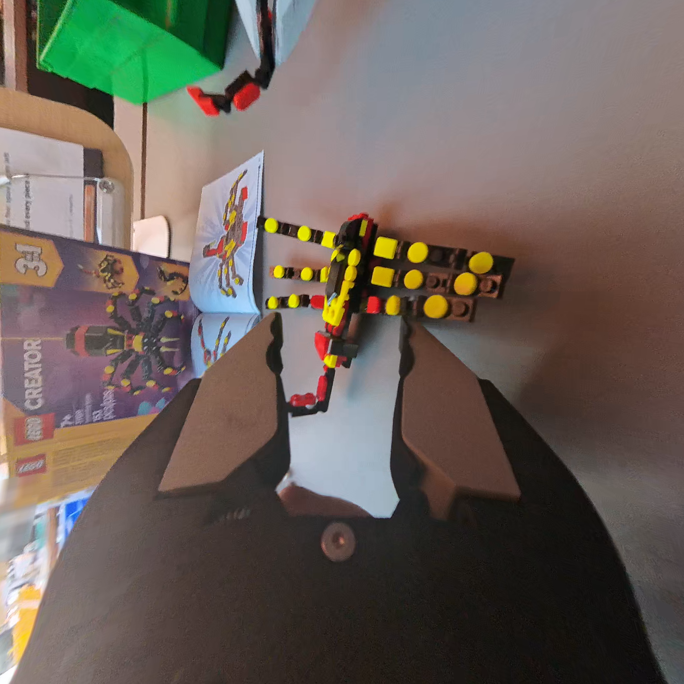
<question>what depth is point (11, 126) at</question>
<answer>~257 mm</answer>
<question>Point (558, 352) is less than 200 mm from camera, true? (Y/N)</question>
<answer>Y</answer>
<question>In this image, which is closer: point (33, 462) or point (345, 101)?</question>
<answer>point (345, 101)</answer>
